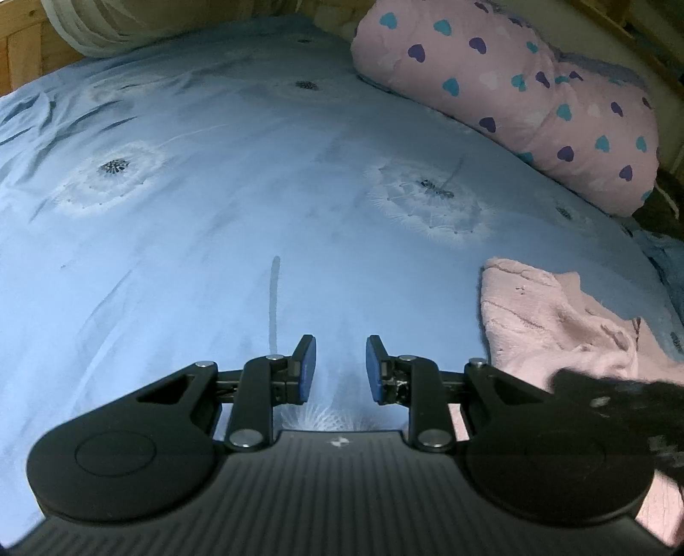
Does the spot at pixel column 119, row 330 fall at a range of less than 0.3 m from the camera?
Yes
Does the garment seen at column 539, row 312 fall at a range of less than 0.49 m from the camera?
Yes
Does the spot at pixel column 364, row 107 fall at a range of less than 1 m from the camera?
Yes
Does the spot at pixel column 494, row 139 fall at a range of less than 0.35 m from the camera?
No
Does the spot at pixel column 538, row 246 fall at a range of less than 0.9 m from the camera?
Yes
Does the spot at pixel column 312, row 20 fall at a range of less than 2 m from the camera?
Yes
